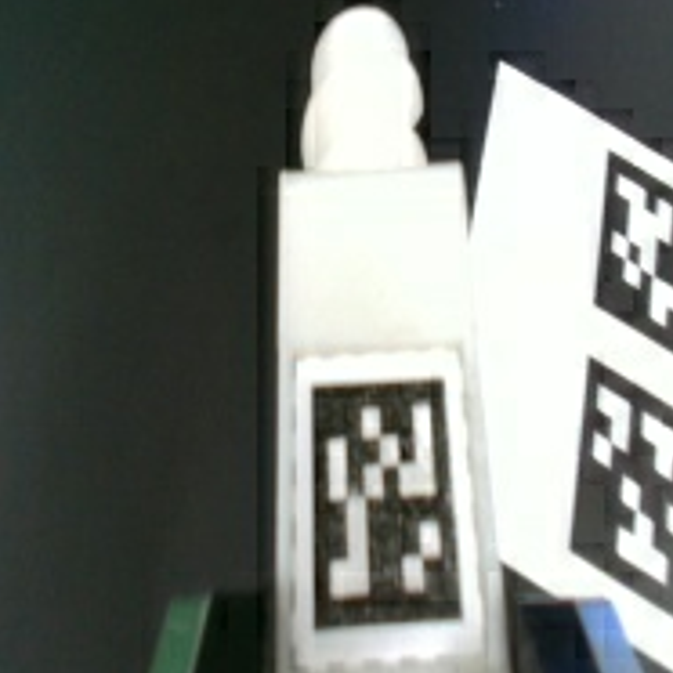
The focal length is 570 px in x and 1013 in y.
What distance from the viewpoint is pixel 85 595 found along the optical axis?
18.4 centimetres

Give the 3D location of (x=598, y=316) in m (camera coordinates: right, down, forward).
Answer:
(0.104, -0.004, 0.225)

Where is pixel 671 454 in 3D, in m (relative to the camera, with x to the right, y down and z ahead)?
(0.126, 0.025, 0.213)

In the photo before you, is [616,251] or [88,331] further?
[616,251]

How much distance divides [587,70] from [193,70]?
17.5 cm

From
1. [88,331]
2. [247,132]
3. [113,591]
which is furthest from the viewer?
[247,132]

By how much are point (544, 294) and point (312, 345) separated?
159 mm

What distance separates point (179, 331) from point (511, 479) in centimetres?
12.3

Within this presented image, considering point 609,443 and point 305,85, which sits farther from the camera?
point 305,85

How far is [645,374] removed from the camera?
221mm

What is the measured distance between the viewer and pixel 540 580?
7.72 inches

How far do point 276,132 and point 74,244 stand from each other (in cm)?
8.0

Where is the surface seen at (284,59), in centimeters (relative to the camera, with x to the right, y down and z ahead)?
(-2.2, -6.6, 24.3)

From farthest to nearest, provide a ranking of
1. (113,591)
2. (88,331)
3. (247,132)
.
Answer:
(247,132), (88,331), (113,591)

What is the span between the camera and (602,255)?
23.2 cm

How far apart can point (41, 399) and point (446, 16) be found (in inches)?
7.40

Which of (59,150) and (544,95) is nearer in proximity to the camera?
(59,150)

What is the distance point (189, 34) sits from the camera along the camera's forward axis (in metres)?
0.242

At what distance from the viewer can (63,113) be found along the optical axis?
226 mm

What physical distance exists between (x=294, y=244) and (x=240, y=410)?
112mm

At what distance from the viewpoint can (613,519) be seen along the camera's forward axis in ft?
0.670

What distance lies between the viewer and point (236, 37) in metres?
0.244

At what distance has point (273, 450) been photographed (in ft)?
0.654
